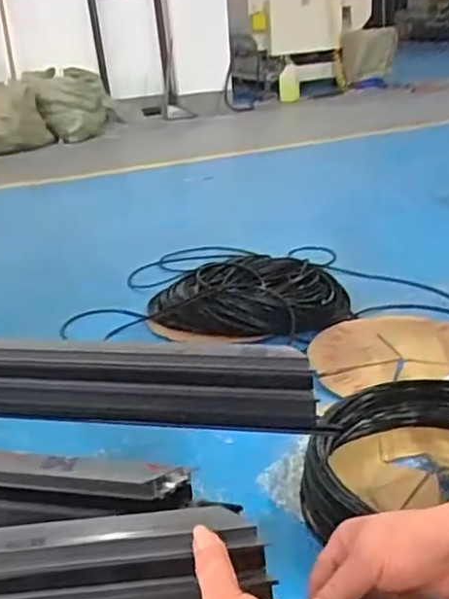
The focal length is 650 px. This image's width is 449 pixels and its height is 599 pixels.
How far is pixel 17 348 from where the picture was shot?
2.142 ft

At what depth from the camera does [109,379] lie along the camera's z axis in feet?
2.104

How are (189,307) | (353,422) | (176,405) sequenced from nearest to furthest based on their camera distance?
(176,405) < (353,422) < (189,307)

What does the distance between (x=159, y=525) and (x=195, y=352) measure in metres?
0.241

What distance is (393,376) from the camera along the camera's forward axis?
1.521m

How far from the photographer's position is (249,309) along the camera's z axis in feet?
5.722

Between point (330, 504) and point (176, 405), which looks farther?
point (330, 504)

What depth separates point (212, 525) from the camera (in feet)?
1.307

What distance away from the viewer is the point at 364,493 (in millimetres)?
1147

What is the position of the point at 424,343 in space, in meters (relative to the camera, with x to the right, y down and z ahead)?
(0.504, 0.115, 1.632)

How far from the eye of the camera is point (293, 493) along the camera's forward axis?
116.9cm

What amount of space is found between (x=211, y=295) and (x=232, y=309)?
0.107m

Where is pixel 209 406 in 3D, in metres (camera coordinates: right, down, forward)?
(-0.015, 0.106, 0.628)

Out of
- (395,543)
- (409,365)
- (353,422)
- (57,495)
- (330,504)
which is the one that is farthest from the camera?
(409,365)

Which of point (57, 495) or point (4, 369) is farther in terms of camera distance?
point (4, 369)

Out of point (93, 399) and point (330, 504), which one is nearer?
point (93, 399)

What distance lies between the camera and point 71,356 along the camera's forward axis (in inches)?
25.29

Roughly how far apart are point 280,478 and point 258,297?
0.680 meters

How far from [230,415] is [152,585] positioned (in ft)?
0.776

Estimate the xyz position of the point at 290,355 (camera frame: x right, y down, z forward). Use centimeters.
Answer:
(6.1, 5.4, 60.5)

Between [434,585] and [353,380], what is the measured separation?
3.765 feet

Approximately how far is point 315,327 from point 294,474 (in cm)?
61.6

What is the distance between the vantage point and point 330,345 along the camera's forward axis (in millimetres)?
1639
